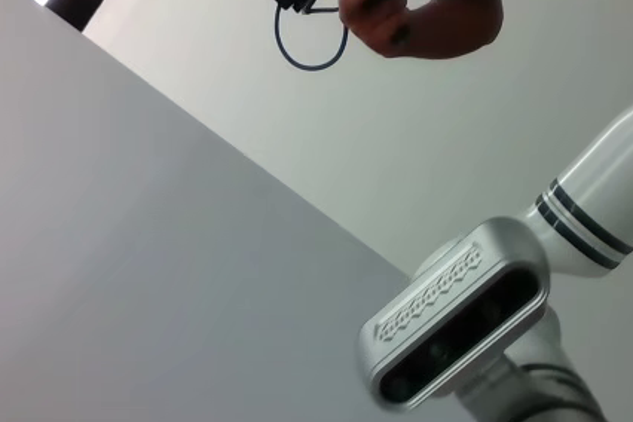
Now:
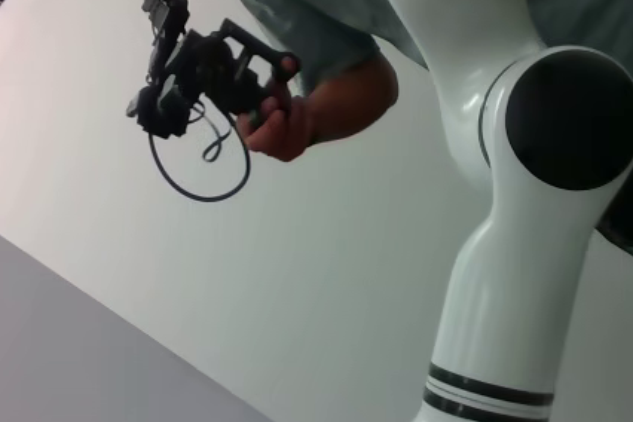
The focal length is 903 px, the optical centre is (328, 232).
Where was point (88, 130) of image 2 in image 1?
[257, 17]
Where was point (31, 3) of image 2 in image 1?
out of view
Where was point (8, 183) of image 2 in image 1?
[183, 68]
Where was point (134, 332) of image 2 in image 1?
[327, 221]
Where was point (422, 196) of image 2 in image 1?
[588, 88]
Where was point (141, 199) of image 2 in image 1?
[306, 87]
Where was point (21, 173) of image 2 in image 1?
[195, 59]
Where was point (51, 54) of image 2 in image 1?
out of view
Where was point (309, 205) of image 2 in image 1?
[470, 95]
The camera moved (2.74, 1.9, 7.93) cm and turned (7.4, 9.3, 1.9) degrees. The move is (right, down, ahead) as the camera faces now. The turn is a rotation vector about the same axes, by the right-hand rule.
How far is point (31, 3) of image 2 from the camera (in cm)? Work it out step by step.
Same point in image 1: out of view, so can't triangulate
Depth by eye ≈ 294.1 cm
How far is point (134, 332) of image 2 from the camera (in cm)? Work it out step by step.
Same point in image 1: (327, 221)
Lens distortion: small
Without the rotation = (327, 221) rotated by (-7.4, -9.3, -1.9) degrees = (180, 342)
Disparity in x = 180 - 134 = 46 px
Pixels from centre = 180 - 328 = -148 px
Depth = (focal length · move right - pixels from centre · move ahead) / disparity = (903 · 2.74 - (-148) · 7.93) / 46 = (2474.22 - (-1173.64)) / 46 = 3647.86 / 46 = 79.3 cm
